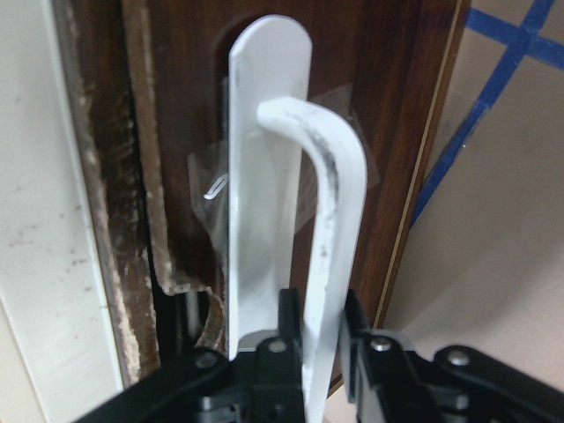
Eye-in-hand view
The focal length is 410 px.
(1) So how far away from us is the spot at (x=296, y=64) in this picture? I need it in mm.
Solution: around 119 millimeters
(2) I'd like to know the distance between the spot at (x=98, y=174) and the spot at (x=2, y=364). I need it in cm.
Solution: around 6.6 centimeters
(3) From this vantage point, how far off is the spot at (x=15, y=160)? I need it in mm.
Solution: around 100 millimeters
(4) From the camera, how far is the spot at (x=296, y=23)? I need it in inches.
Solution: around 4.5 inches
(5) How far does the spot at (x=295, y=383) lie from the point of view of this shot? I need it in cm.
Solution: around 8.9 centimeters
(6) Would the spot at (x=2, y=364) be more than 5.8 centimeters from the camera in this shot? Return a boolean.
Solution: true
